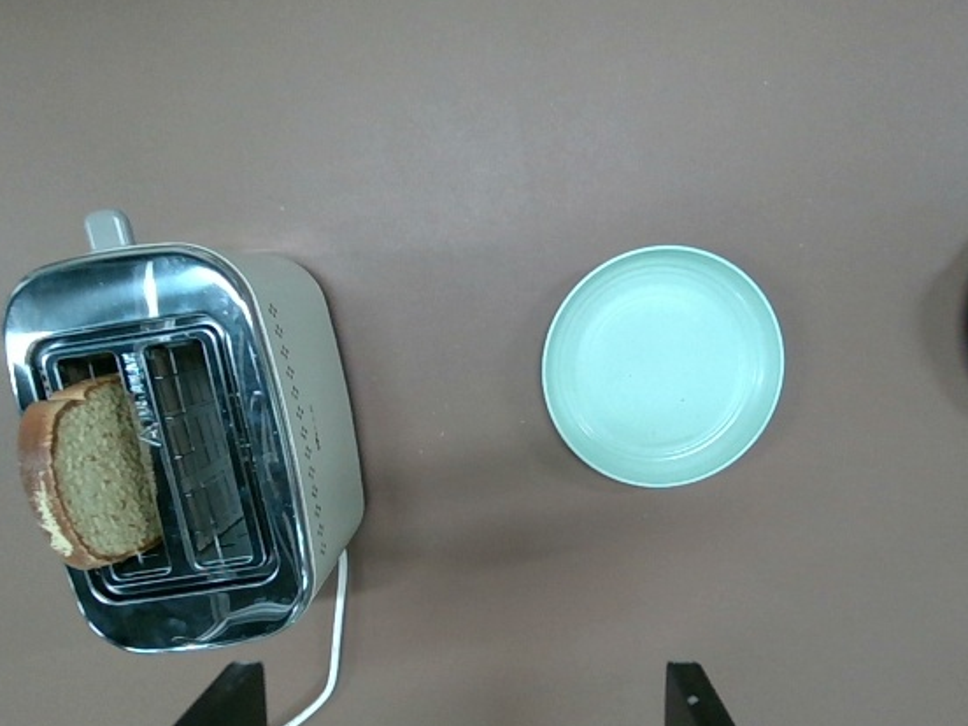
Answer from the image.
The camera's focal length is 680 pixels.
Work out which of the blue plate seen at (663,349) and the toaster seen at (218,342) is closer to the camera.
The toaster is nearer the lens.
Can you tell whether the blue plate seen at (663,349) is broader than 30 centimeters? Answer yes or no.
no
